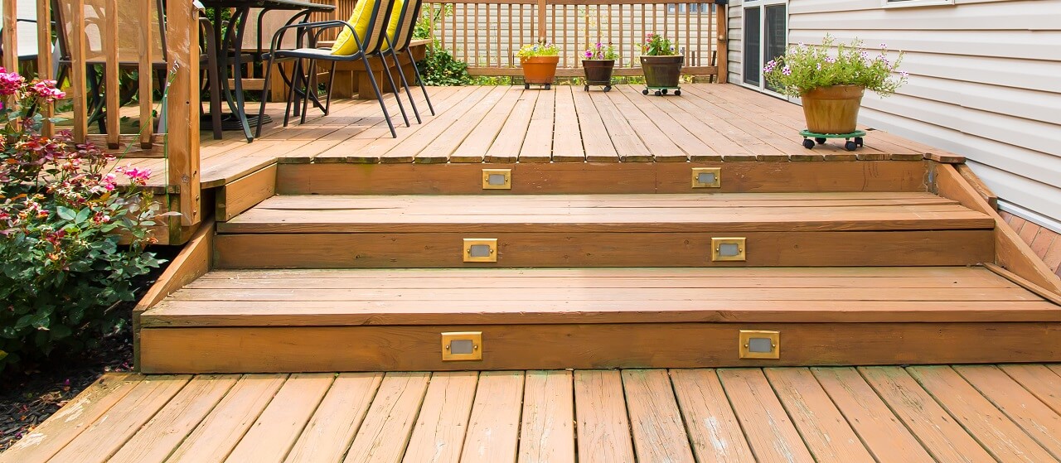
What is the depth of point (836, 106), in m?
3.69
